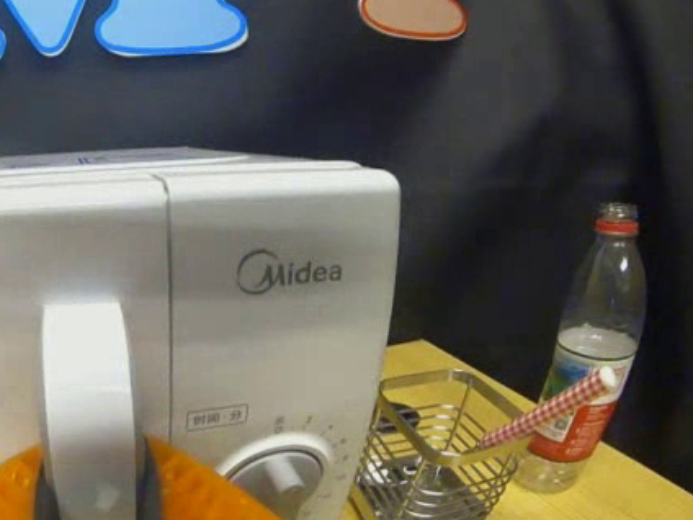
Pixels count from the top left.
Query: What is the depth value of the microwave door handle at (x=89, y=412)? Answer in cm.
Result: The camera is 9.8 centimetres from the microwave door handle at (x=89, y=412).
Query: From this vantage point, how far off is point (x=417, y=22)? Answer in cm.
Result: 52.7 centimetres, roughly.
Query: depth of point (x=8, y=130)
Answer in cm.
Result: The depth is 38.4 centimetres.
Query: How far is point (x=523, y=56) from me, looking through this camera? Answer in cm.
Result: It's 58.5 centimetres away.
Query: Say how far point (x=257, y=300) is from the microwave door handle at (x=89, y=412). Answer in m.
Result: approx 0.054 metres
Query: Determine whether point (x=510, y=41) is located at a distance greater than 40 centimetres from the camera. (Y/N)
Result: Y.
